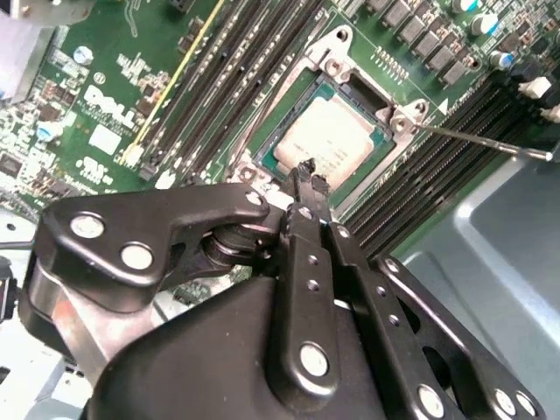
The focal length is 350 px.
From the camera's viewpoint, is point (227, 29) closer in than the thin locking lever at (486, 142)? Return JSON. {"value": false}
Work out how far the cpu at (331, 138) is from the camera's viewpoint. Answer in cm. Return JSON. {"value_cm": 18.0}
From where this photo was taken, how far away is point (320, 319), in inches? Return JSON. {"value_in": 2.9}
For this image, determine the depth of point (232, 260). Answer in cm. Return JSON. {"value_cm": 11.3}
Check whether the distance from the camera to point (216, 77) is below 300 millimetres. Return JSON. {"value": true}
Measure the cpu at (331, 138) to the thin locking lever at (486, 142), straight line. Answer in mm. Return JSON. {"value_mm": 71}
